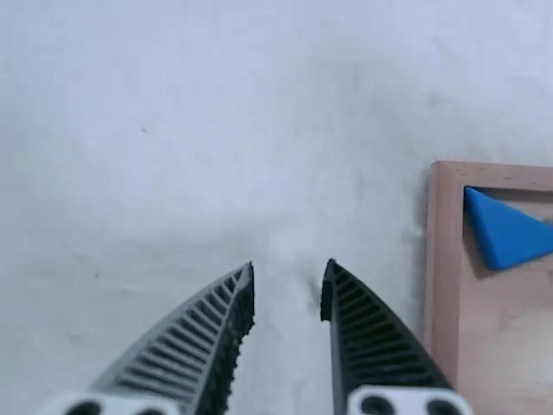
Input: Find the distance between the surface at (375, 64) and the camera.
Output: The camera's distance to the surface at (375, 64) comes out to 16.1 cm.
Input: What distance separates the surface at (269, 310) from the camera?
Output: The distance between the lens and the surface at (269, 310) is 15.4 cm.
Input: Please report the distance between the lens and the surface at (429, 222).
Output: From the look of it, the surface at (429, 222) is 15.4 cm from the camera.
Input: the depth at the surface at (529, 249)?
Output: The surface at (529, 249) is at a depth of 14.5 cm.
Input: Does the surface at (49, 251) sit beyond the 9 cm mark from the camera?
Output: yep
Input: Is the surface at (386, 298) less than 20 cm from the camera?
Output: yep
